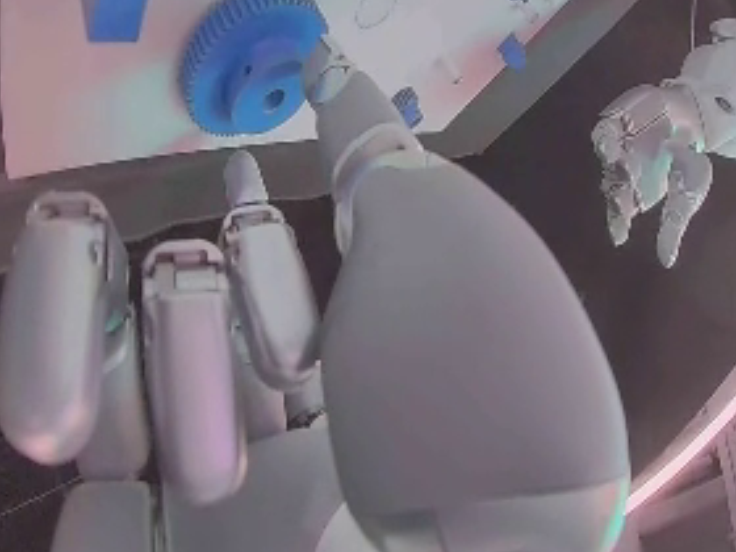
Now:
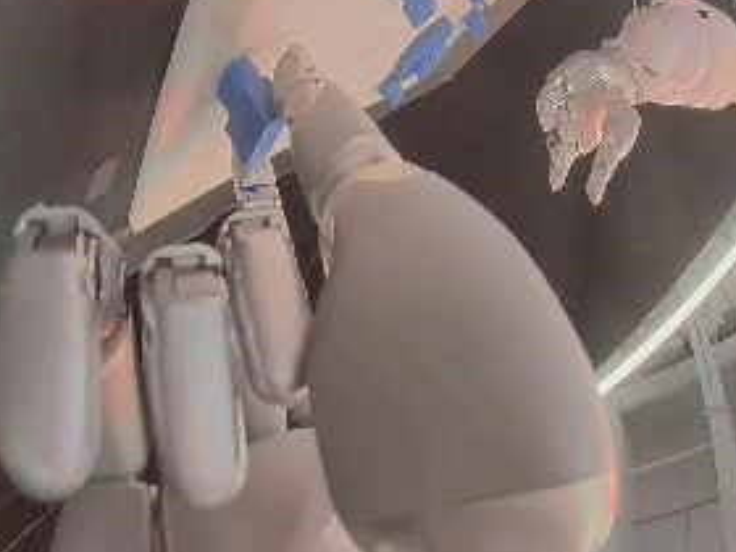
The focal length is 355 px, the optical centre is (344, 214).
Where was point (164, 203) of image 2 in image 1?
[71, 139]
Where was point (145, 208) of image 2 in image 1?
[39, 131]
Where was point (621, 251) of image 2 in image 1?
[656, 357]
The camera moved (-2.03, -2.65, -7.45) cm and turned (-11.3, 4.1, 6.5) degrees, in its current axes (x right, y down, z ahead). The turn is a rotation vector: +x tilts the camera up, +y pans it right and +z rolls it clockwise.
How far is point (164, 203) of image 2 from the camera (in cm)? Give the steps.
Match in image 1: (71, 139)
Lens distortion: too large to triangulate
Depth ≈ 17.2 cm
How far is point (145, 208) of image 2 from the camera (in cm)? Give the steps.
Match in image 1: (39, 131)
Lens distortion: too large to triangulate
Depth ≈ 15.8 cm
